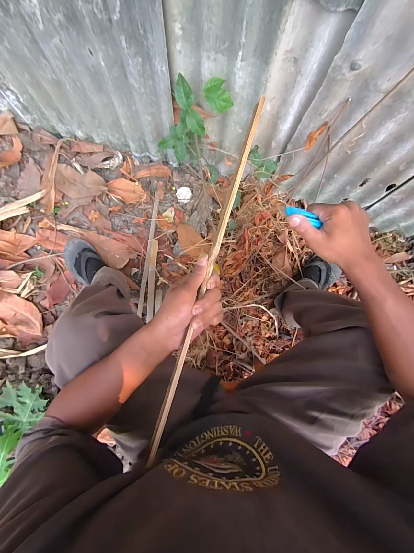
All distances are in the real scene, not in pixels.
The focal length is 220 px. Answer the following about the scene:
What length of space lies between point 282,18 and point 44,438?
0.786 metres

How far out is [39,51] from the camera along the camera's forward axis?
57.2 cm

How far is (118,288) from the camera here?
2.058 feet

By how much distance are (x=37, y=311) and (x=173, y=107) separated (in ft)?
2.551

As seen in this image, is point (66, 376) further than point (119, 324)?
No

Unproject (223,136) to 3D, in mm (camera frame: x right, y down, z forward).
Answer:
(50, -436, 690)

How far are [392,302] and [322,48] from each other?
0.510 meters

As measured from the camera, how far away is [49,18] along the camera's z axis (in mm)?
492

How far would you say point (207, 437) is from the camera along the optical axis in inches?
15.49

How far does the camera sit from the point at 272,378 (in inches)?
18.59

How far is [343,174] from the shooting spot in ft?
2.248

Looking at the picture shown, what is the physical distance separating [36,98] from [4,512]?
1012 millimetres

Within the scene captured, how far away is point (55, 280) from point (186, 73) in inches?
29.39

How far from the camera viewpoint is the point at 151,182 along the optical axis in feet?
2.689

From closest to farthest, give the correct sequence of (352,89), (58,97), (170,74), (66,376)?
1. (66,376)
2. (352,89)
3. (170,74)
4. (58,97)

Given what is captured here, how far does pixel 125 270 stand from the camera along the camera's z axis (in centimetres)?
80.7

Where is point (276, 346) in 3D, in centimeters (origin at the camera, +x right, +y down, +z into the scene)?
(24.7, 25.0, 79.0)

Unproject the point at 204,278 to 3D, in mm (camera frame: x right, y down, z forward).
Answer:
(-3, 2, 304)

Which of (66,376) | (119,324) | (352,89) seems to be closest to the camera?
(66,376)

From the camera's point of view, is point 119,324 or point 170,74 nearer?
point 119,324

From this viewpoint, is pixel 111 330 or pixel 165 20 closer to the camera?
pixel 111 330

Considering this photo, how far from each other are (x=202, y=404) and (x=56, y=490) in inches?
11.79

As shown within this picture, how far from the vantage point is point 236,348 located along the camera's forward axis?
0.750m
